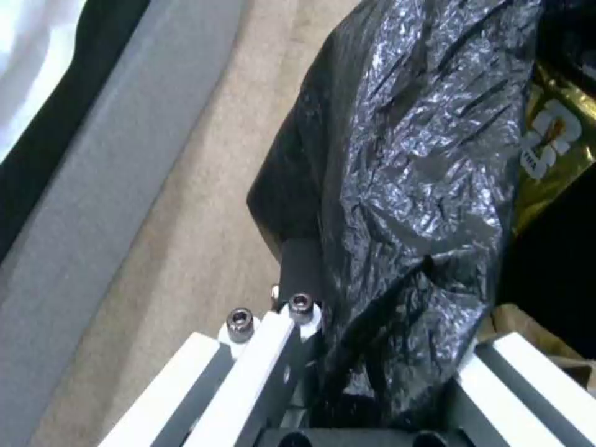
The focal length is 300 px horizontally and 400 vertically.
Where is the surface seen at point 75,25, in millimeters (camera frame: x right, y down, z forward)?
(-225, -151, 303)

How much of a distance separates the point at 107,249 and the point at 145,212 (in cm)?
8.4

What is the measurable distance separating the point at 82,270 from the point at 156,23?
29.4 cm

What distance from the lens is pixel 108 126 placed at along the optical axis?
40.6cm

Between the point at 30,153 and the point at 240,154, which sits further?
the point at 240,154

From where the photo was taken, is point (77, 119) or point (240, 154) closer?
point (77, 119)

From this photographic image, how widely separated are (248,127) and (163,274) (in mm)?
263

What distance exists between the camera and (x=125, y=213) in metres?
0.482

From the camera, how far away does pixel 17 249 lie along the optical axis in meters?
0.329

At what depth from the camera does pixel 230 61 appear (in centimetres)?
68.2

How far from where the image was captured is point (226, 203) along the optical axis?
1.779 ft

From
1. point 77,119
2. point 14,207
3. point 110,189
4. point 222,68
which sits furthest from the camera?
point 222,68

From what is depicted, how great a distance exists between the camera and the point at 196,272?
0.497 metres

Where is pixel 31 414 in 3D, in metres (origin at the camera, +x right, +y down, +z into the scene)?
(-0.366, 0.193, 0.411)

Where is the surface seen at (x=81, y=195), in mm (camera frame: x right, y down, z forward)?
(-284, -29, 392)

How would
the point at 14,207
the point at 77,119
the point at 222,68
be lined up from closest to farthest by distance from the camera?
1. the point at 14,207
2. the point at 77,119
3. the point at 222,68

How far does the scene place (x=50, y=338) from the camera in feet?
1.335

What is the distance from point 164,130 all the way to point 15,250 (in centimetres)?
25.5

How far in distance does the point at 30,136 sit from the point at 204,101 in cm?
34.6

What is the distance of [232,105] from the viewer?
0.632 metres

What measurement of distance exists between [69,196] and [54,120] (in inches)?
2.88

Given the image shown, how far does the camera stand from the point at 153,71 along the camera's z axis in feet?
1.530

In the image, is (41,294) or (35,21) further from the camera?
(41,294)
